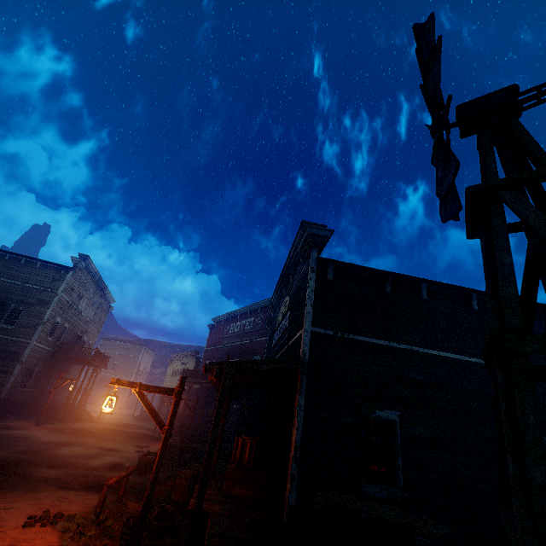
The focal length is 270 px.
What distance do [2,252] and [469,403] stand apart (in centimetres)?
3074

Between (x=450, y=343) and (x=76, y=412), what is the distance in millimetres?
26613

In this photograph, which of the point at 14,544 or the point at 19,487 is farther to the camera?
the point at 19,487

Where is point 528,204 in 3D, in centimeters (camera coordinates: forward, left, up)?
(261, -244, 66)

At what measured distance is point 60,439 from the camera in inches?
589

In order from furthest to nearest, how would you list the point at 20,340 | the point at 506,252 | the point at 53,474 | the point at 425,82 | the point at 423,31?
the point at 20,340 > the point at 53,474 > the point at 423,31 > the point at 425,82 > the point at 506,252

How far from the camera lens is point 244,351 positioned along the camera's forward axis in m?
26.9

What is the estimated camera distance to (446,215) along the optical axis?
402 centimetres

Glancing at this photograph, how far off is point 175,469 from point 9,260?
69.6 ft

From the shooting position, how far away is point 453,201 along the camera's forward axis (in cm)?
381

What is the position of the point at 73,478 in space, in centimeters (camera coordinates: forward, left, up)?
(933, 681, -701)

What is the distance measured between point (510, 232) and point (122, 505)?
10840 millimetres

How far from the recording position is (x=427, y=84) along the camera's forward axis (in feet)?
10.1

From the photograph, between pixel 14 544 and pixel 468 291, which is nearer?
pixel 14 544

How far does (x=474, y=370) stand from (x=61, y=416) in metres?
28.3

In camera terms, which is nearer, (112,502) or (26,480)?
(112,502)

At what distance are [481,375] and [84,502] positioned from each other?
37.6 ft

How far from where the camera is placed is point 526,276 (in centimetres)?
305

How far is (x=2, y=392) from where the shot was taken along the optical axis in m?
18.4

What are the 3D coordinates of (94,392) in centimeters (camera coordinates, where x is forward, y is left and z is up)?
(4844, 3171, -2127)

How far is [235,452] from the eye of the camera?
23.4 ft

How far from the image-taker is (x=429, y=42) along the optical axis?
340cm

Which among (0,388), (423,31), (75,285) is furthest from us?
(75,285)
